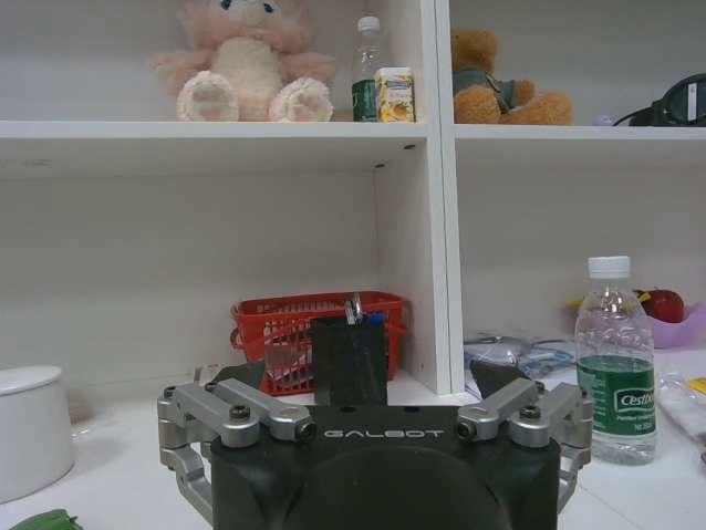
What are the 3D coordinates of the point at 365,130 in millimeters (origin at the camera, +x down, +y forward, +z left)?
(-162, 521, -15)

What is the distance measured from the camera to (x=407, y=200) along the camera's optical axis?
0.622 meters

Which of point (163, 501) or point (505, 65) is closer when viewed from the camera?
point (163, 501)

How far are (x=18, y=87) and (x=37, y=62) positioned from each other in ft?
0.156

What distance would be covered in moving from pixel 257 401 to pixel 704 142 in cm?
80.4

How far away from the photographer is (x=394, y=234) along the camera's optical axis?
2.251ft

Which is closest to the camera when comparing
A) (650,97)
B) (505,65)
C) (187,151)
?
(187,151)

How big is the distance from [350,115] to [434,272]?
13.27 inches

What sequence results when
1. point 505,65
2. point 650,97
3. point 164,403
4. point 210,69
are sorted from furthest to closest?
1. point 650,97
2. point 505,65
3. point 210,69
4. point 164,403

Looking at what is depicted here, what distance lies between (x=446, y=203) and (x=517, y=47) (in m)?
0.481

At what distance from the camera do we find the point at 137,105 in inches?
26.68

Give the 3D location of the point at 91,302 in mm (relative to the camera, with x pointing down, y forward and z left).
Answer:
(60, 674, 413)

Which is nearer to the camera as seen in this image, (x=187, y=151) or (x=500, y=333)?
(x=187, y=151)

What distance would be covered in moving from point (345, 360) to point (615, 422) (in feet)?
0.869

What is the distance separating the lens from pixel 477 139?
1.861ft

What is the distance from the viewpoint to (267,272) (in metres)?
0.736

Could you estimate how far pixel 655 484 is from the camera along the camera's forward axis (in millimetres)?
342

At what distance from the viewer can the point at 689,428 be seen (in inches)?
16.01

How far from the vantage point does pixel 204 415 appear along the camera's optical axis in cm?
13.2

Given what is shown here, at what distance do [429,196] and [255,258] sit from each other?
329 millimetres

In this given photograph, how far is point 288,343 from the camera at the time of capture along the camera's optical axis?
0.567 meters

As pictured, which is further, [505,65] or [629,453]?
[505,65]

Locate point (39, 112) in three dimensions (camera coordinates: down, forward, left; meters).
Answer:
(-0.232, 0.647, 0.475)
